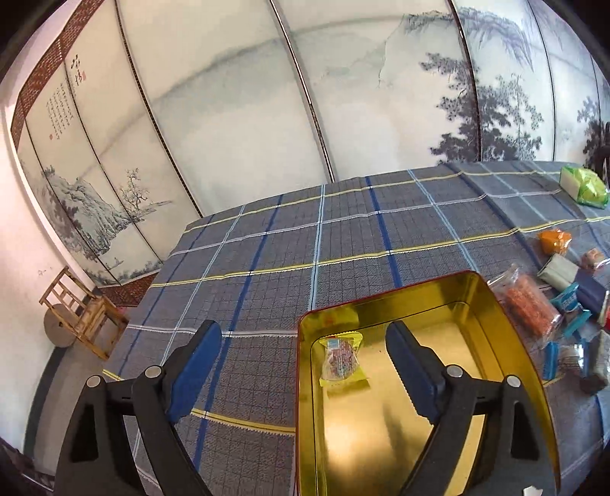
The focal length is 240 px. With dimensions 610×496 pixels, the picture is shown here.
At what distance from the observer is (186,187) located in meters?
0.721

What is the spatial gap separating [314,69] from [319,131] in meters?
0.180

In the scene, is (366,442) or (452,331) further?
(452,331)

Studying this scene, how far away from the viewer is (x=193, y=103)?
0.523 m

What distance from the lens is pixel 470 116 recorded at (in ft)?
1.467

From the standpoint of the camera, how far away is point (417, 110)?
18.99 inches

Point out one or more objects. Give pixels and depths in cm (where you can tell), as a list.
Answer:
- yellow-wrapped pastry [340,359]: 18.3 cm
- red toffee tin [511,332]
- wooden stool [80,309]

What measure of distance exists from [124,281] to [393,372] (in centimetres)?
159.6

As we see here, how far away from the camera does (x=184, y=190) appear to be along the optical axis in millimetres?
730

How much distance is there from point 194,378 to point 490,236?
359mm

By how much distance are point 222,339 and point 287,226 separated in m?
0.235

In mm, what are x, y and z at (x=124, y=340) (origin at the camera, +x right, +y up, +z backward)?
(-319, -144, -311)

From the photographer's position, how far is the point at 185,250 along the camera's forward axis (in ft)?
1.605

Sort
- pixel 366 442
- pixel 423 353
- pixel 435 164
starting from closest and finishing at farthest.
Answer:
pixel 423 353
pixel 366 442
pixel 435 164

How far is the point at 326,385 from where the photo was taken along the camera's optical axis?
17.4 centimetres

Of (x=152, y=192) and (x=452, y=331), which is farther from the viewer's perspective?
(x=152, y=192)

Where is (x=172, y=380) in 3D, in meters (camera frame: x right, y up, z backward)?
(-0.045, -0.041, -0.064)

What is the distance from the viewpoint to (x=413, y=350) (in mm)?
82
